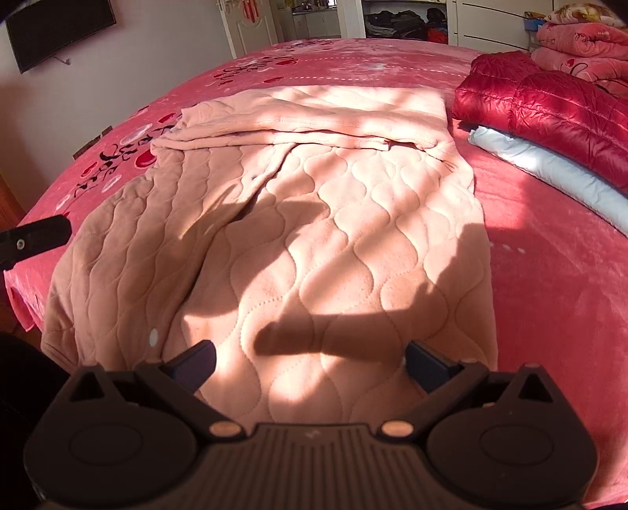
<question>Is the point at (253, 49) less than 0.99m out from the lens?
Options: Yes | No</question>
<answer>No</answer>
<question>Straight-line distance, the point at (80, 353) to the point at (533, 293)?
Options: 0.386m | 0.747m | 0.200m</question>
<answer>0.386m</answer>
<question>Pick the farther one: the point at (333, 304) or the point at (522, 228).
Options: the point at (522, 228) | the point at (333, 304)</question>
<answer>the point at (522, 228)</answer>
<question>how far away is the point at (533, 293) from the camera in this shot
Options: 0.342m | 0.182m</question>
<answer>0.182m</answer>
<question>Estimate the distance from the camera to the point at (474, 100).
Options: 0.166m | 0.474m | 0.281m | 0.800m</question>
<answer>0.281m</answer>
<question>Which is further off, the point at (502, 64) or the point at (80, 353)?
Options: the point at (80, 353) | the point at (502, 64)</question>
<answer>the point at (502, 64)</answer>
